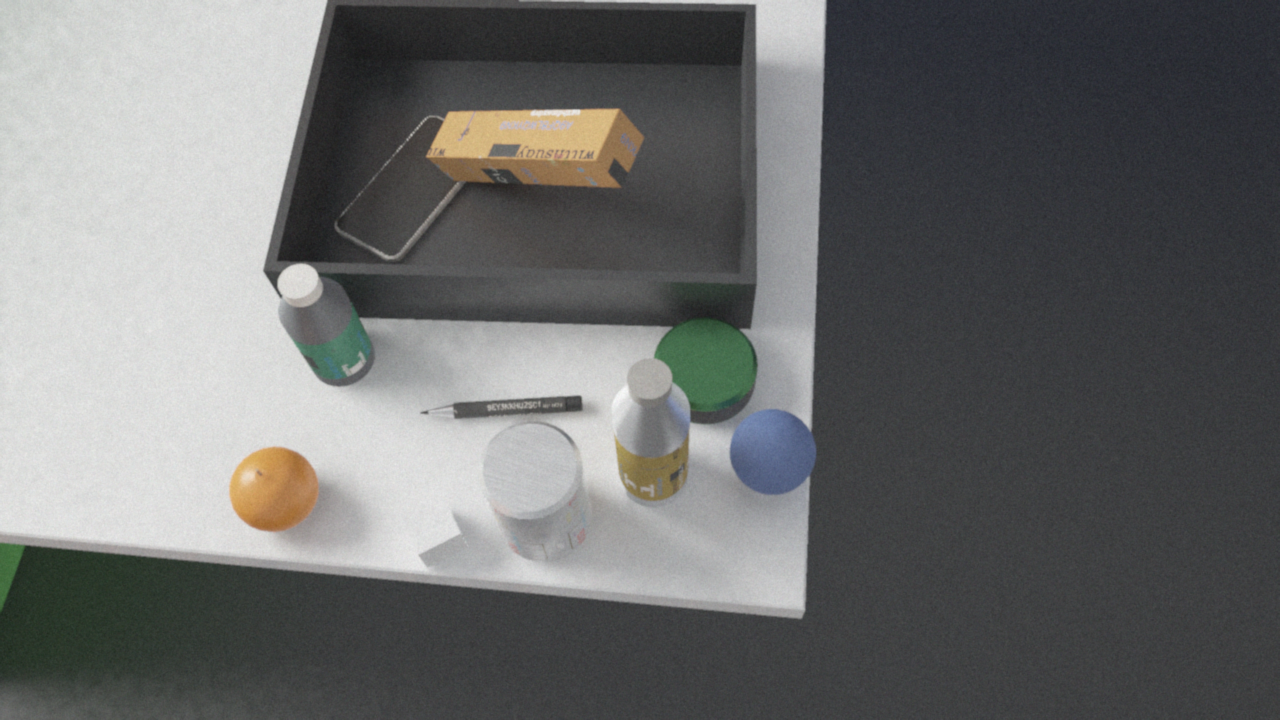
Question: is the bottle near <651, 435> more distant from the lens than pixel <831, 86>
Answer: No.

Question: Tell me how far into the scene pixel <518, 34> sits, measured from the camera. Tell me briefly.
Answer: Depth: 104.2 cm.

Question: which of pixel <783, 244> and pixel <802, 643> does the camera see from farther away
Tell me briefly.
Answer: Farther: pixel <802, 643>

Question: Is the distance from the camera to pixel <670, 701> greater than the distance to the phone near <400, 198>?
Answer: Yes.

Question: Depth reading at the can near <710, 367>? Tell me briefly.
Answer: Somewhere near 88.2 cm.

Question: Tell me the distance from the viewpoint to pixel <525, 488>. Tell me briefly.
Answer: Roughly 75.9 cm.

Question: does the camera sit more than 40 cm from pixel <625, 220>
Answer: Yes.

